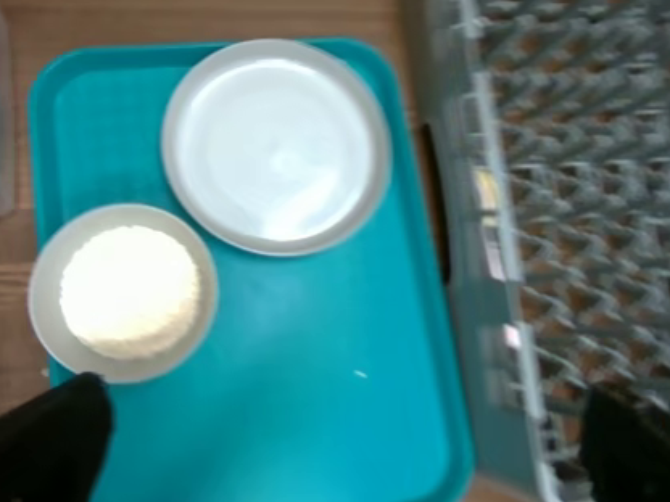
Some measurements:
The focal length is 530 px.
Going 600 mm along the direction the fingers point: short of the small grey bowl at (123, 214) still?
no
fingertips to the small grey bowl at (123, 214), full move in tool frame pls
left: 16.2 cm, down: 9.2 cm and forward: 26.7 cm
